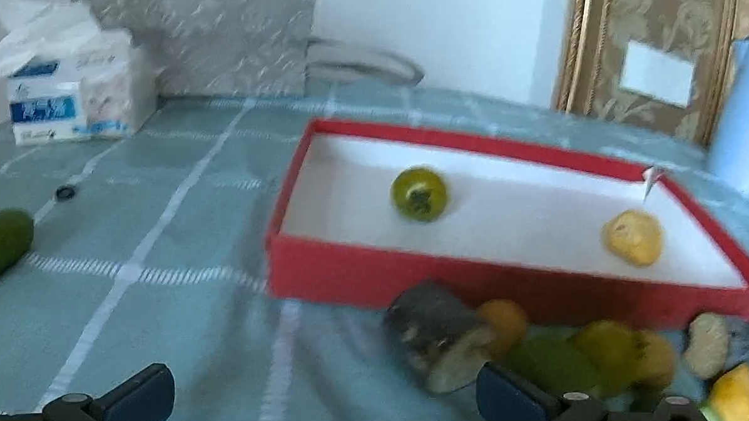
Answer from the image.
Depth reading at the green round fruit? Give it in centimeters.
27.7

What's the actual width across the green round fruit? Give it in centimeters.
3.6

